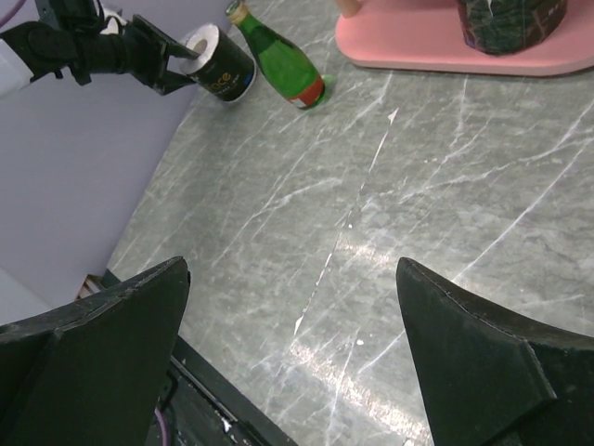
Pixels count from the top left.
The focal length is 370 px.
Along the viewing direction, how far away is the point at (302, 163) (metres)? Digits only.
0.552

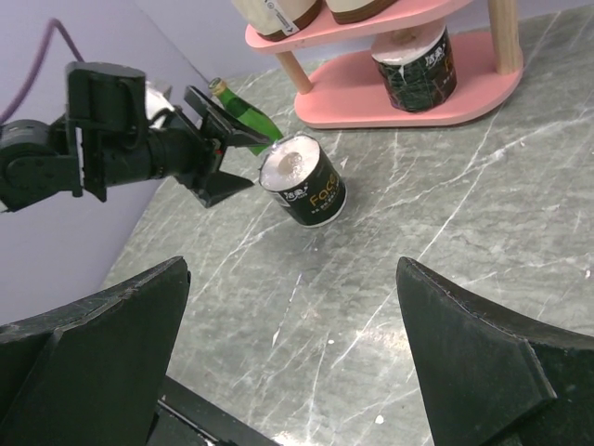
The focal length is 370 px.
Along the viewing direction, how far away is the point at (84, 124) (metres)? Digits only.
0.331

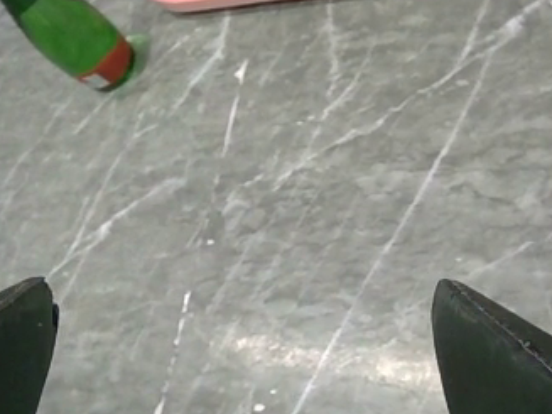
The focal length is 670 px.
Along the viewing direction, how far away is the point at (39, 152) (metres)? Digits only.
0.692

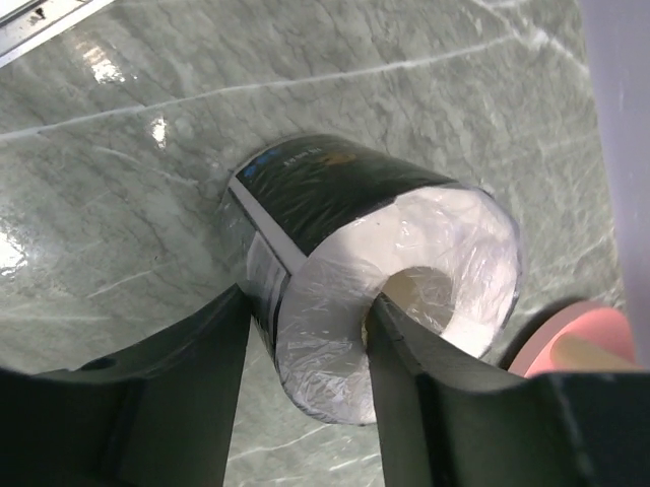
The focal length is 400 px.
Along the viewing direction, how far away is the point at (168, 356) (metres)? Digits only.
0.080

